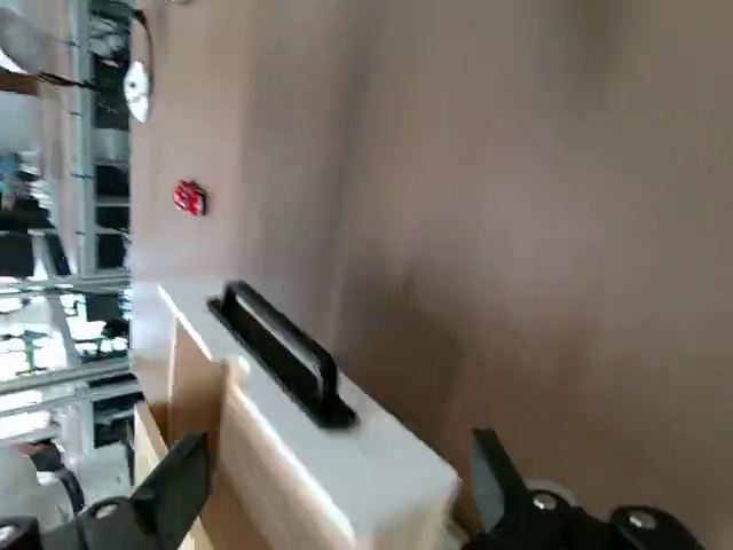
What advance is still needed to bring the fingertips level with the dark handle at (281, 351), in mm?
Approximately 164mm.
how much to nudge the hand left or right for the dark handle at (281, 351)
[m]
Left by 0.055m.
